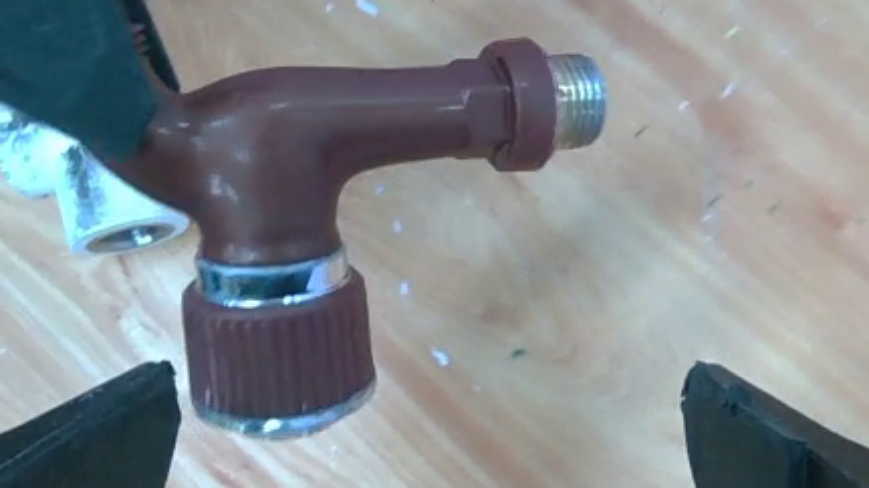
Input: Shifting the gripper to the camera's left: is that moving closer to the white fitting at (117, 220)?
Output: yes
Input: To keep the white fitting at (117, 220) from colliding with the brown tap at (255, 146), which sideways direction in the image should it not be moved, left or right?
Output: right
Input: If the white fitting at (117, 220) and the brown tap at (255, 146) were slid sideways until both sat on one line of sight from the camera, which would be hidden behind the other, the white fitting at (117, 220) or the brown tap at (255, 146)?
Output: the white fitting
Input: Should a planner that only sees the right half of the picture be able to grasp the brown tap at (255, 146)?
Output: no
